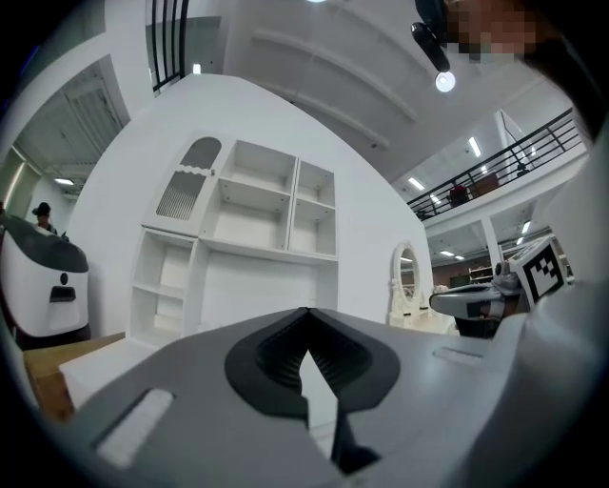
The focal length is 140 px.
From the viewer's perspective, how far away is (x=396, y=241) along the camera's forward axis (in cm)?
141.0

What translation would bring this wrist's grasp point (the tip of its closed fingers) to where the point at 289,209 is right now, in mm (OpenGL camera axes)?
(-93, 218, -607)

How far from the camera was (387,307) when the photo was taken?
44.60 inches

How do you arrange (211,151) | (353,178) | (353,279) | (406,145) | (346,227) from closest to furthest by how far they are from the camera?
(211,151), (353,279), (346,227), (353,178), (406,145)

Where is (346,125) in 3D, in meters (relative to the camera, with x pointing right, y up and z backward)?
(1.218, 3.518, -3.572)

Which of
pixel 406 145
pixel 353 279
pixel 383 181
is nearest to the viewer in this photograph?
pixel 353 279

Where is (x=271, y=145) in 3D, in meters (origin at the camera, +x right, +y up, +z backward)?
(-0.294, 0.812, -1.064)

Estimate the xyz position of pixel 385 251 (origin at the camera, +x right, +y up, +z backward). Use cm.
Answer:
(77.1, -9.4, -129.4)

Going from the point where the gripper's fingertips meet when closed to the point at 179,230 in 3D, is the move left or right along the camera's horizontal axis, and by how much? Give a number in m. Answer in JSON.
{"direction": "left", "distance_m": 0.526}

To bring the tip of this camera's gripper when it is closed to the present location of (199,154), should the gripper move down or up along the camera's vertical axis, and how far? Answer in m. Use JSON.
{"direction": "up", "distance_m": 0.503}

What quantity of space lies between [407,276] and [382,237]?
1.832ft

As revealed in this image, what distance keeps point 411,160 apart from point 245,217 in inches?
231.12

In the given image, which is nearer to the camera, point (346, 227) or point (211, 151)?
point (211, 151)

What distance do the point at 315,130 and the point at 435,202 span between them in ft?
13.857

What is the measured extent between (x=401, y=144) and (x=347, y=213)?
478.1 cm

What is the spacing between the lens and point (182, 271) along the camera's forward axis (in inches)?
24.43

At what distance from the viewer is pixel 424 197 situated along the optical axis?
3.687 meters

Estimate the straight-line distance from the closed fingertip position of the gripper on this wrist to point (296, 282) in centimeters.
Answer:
79.6

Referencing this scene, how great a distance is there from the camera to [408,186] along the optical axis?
497.0 centimetres

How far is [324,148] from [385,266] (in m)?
1.325

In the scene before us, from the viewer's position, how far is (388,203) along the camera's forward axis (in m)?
1.545

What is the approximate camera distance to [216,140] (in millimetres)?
631

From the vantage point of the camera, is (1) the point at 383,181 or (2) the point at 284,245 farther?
(1) the point at 383,181

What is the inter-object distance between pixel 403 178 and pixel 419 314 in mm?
5487

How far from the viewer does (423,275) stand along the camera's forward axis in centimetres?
152.6

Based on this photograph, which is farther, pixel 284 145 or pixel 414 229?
pixel 414 229

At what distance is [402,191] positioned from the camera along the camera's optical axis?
5.295m
